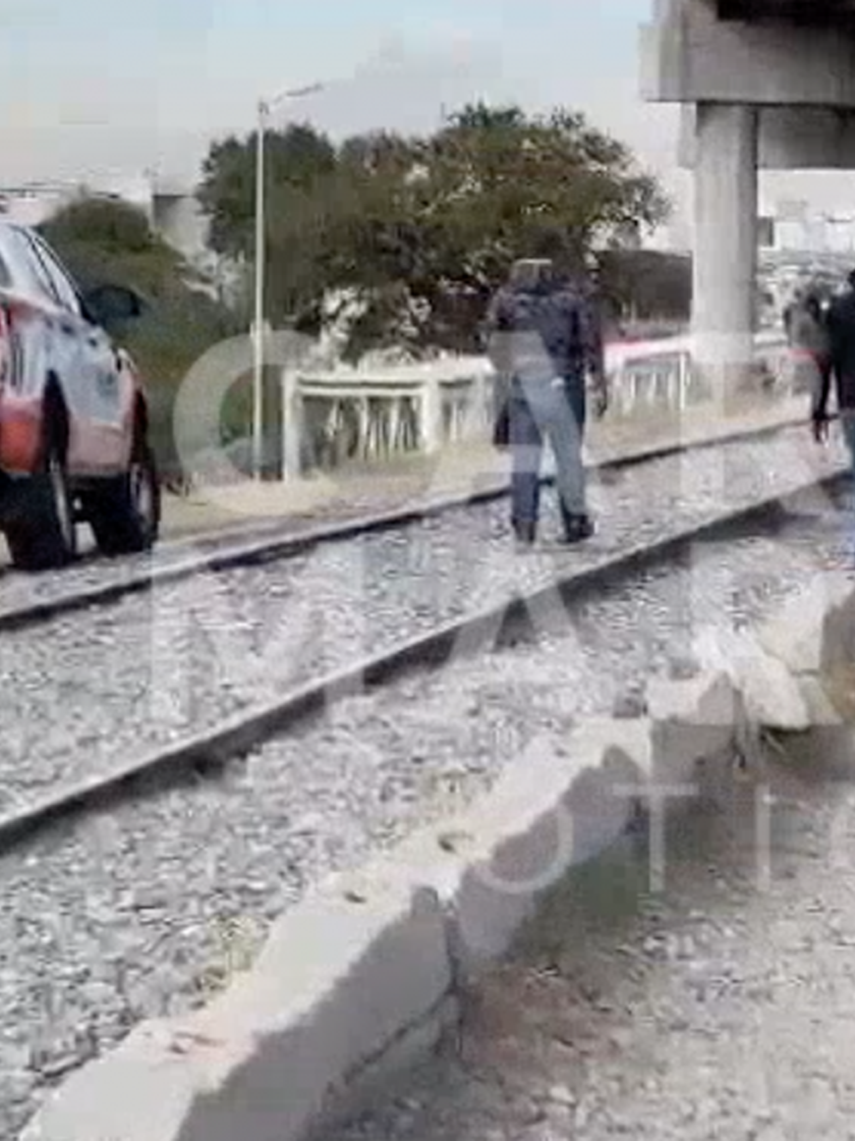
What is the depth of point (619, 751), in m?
9.922
